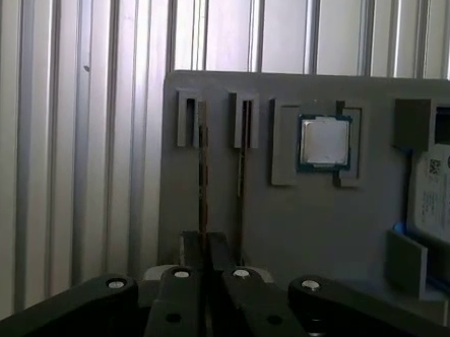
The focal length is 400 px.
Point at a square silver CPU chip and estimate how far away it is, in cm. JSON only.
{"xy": [324, 151], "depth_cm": 26.6}
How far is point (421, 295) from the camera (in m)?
0.247
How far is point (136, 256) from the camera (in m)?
0.284
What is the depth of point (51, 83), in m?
0.276
